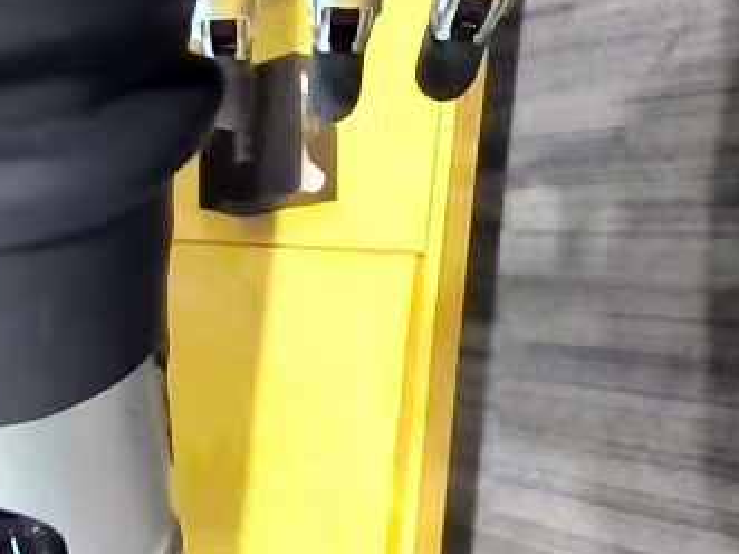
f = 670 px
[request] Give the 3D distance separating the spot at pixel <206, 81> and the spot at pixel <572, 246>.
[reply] ~627 millimeters.
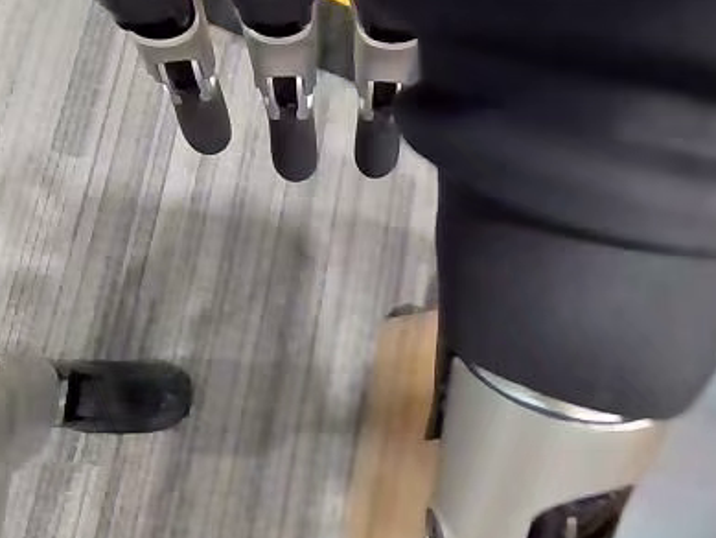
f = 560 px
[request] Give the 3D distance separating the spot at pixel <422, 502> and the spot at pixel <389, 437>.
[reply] ~80 millimeters.
